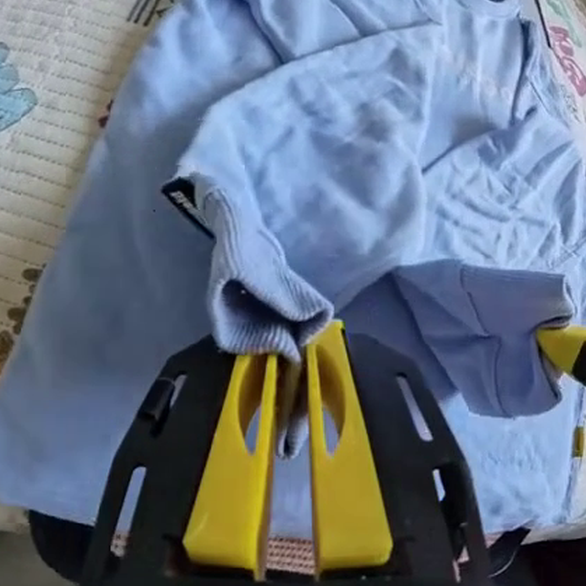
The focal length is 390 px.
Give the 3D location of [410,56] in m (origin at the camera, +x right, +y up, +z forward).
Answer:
(0.122, 0.248, 0.359)

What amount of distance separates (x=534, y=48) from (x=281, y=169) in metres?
0.508

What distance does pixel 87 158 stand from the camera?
249mm

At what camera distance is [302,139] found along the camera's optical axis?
0.972ft

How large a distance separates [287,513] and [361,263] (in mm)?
189

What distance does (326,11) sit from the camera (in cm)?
32.8

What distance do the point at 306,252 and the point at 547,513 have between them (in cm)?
43.5

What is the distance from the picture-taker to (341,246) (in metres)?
0.293

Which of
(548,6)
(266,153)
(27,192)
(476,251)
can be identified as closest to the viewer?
(27,192)

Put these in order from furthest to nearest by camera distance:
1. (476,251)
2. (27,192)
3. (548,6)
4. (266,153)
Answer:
(548,6)
(476,251)
(266,153)
(27,192)

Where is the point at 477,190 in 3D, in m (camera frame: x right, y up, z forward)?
(0.187, 0.105, 0.367)

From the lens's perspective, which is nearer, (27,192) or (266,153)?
(27,192)

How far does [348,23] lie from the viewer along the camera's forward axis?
340 millimetres

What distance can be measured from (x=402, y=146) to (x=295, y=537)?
338 mm

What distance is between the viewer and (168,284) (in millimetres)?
244

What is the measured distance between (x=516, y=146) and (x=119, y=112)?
39.4 centimetres

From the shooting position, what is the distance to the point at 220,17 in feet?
0.934

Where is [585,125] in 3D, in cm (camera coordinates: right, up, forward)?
(54.7, 32.3, 57.9)

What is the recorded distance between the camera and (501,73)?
43.9 cm

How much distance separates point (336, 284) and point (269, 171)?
96 mm

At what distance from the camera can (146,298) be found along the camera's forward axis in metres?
0.238

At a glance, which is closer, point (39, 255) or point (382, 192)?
point (39, 255)
